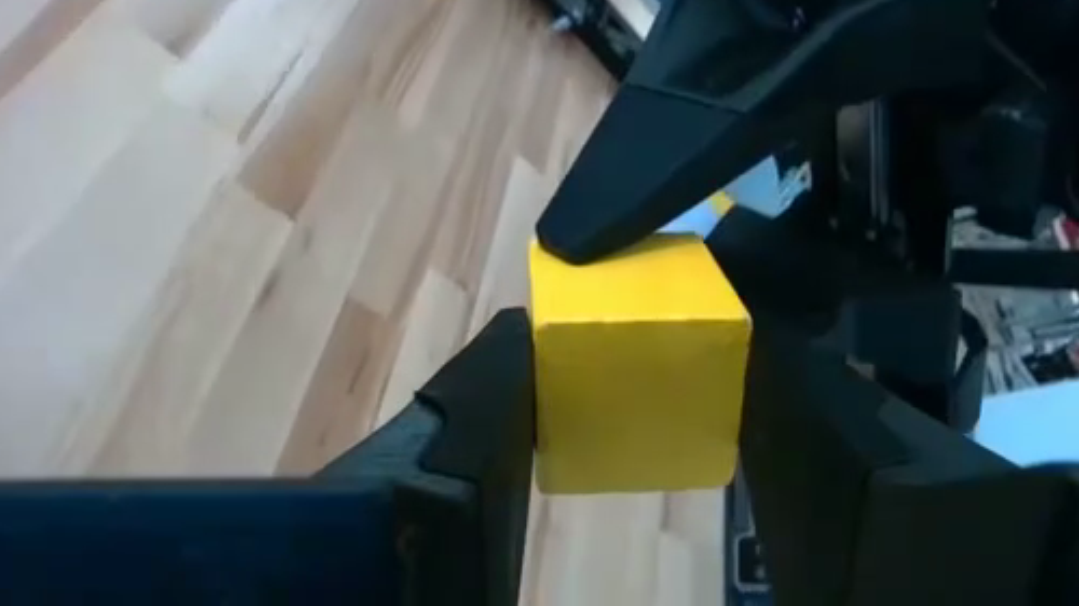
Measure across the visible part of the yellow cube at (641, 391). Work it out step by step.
Actual size ~ 3.7 cm
Opposite edges: (636, 247), (646, 493)
Size in pixels = sqrt((646 - 636)**2 + (493 - 247)**2) = 246 px
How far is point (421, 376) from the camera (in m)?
0.416
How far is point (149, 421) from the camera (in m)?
0.297
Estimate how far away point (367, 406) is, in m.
0.381
